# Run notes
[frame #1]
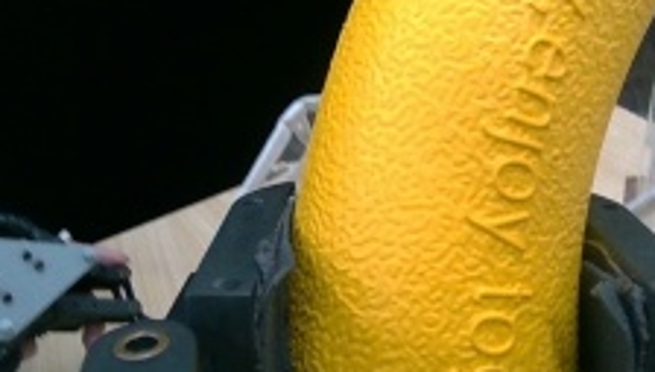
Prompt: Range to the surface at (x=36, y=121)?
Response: approximately 109.4 cm

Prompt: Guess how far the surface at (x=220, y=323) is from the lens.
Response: approximately 7.2 cm

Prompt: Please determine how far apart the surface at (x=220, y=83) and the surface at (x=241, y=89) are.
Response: approximately 3.9 cm

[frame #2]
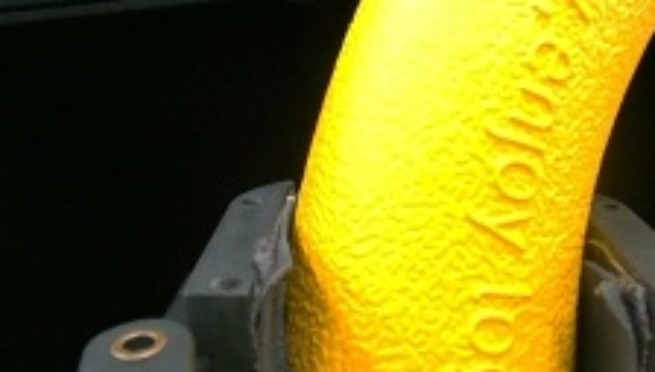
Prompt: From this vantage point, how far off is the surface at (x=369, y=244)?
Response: approximately 7.8 cm

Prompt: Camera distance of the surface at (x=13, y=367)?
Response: approximately 116.3 cm

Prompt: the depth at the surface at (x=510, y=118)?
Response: approximately 7.5 cm

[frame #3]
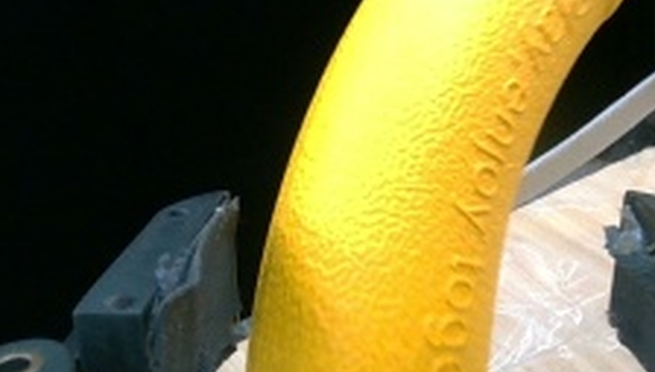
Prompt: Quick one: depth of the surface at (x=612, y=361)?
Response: approximately 35.4 cm

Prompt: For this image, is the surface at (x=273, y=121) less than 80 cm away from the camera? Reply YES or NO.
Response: NO

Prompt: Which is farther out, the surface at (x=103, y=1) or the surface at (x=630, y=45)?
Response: the surface at (x=630, y=45)

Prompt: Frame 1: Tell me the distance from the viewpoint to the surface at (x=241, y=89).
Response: approximately 119.1 cm

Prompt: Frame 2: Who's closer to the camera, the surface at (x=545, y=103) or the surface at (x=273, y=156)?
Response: the surface at (x=545, y=103)

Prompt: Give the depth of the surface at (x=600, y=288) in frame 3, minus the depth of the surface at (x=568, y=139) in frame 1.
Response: 33.7 cm

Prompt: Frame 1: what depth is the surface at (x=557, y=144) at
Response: approximately 7.5 cm

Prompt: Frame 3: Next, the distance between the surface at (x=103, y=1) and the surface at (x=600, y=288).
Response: approximately 80.6 cm

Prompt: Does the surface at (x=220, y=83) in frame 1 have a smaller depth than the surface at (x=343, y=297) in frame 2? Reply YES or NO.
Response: NO

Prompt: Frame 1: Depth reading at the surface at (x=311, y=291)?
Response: approximately 8.2 cm

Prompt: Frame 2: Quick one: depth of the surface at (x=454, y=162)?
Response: approximately 7.6 cm

